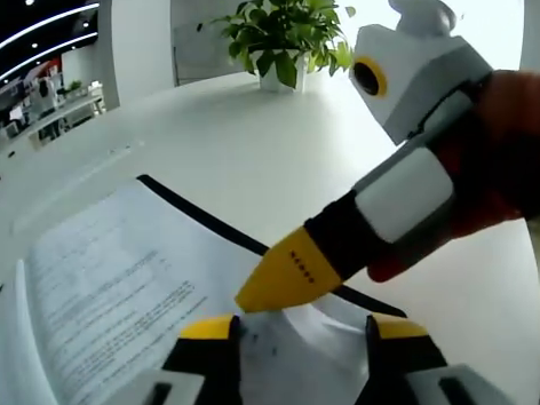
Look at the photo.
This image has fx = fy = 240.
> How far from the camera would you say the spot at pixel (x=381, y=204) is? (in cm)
7.4 cm
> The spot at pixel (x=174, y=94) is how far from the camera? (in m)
0.781 m
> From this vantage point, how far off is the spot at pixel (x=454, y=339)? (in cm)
9.9 cm
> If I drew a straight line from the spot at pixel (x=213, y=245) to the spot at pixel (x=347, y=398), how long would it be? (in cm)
13.2 cm
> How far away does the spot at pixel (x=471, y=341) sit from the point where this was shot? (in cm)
9.3 cm
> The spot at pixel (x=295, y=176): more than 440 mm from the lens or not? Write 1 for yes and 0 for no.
0
